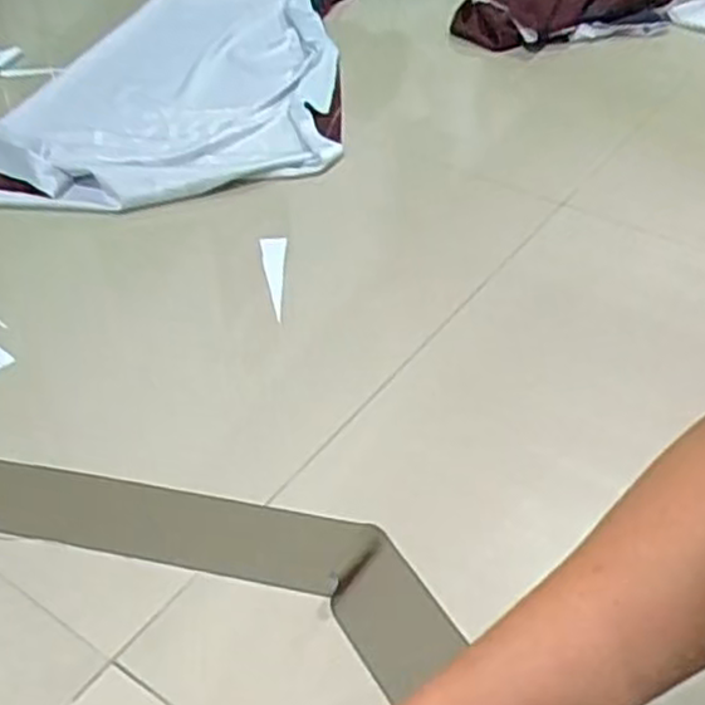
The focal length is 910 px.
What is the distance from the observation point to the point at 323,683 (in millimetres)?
531

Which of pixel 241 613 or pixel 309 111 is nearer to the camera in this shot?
pixel 241 613

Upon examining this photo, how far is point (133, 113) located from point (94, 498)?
0.513m

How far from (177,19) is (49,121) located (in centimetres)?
26.4

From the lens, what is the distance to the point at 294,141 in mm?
938

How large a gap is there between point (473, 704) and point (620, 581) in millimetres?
82

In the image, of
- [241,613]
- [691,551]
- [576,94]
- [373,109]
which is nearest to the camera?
[691,551]

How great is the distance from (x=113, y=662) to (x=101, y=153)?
21.17 inches

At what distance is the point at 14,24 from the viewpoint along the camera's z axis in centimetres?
133.1

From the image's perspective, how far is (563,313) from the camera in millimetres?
819

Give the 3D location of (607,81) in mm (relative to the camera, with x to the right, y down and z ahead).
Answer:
(338, -360, 1207)

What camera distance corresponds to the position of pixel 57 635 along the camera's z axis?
1.815 ft

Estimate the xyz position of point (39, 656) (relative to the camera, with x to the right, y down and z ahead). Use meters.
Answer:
(-0.189, 0.184, 0.544)

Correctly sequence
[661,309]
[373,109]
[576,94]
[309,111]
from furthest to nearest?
[576,94] → [373,109] → [309,111] → [661,309]

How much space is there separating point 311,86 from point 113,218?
288 mm

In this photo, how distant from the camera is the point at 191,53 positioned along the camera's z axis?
3.508 feet

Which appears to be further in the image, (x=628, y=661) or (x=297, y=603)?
(x=297, y=603)

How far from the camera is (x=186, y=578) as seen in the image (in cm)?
58.0

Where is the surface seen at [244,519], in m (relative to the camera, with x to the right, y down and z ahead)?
(-0.073, 0.113, 0.608)

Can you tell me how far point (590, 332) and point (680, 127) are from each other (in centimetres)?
38.4

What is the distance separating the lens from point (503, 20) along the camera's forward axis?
3.632 feet

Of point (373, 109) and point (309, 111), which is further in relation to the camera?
point (373, 109)

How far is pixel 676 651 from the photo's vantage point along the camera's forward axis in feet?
1.250
